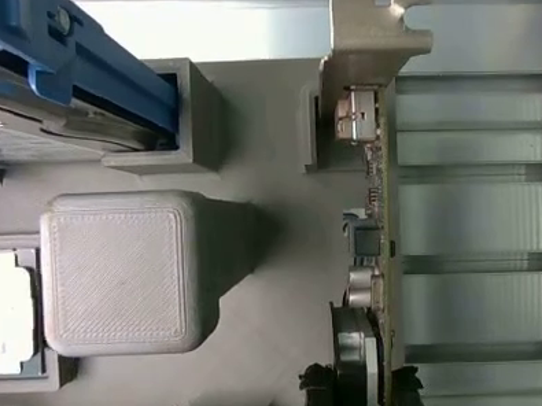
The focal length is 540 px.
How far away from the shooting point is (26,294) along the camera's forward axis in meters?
0.23

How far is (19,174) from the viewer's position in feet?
0.82

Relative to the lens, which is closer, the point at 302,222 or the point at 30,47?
the point at 30,47

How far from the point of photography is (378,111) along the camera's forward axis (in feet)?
0.47

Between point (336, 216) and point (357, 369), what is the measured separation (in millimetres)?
104

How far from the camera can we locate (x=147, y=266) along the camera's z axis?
9.6cm

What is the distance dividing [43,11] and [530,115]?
0.20 meters

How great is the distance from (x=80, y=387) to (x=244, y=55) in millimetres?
164

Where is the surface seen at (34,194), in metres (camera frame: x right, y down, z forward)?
(-0.103, -0.004, 0.248)

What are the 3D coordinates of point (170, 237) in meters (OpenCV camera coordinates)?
(-0.017, 0.006, 0.096)

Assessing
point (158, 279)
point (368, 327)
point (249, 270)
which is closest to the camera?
point (158, 279)

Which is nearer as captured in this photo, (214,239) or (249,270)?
(214,239)

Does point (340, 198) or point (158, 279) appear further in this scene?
point (340, 198)

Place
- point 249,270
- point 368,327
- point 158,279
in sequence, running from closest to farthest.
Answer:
point 158,279 → point 368,327 → point 249,270

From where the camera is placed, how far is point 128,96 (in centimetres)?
15.7

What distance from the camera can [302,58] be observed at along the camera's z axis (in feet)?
0.78

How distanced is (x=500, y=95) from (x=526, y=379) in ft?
0.42

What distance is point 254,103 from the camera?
239 millimetres

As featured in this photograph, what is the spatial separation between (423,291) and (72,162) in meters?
0.17

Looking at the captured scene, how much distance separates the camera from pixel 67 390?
9.72 inches

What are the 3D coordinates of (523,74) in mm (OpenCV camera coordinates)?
(112, -57, 231)

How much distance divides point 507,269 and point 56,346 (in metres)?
0.20

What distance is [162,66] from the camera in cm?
20.0
